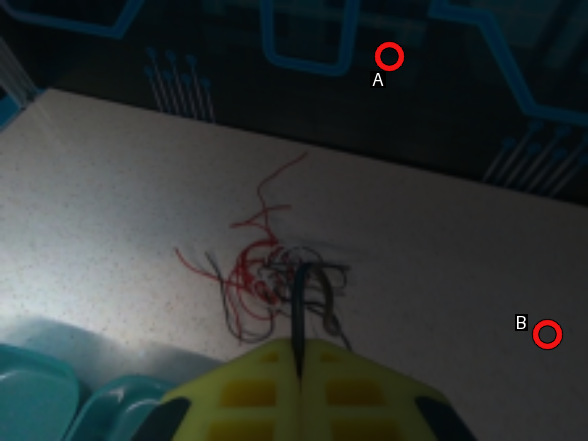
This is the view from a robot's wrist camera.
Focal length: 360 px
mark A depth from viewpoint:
49.2 centimeters
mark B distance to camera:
47.2 centimeters
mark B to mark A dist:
43.0 centimeters
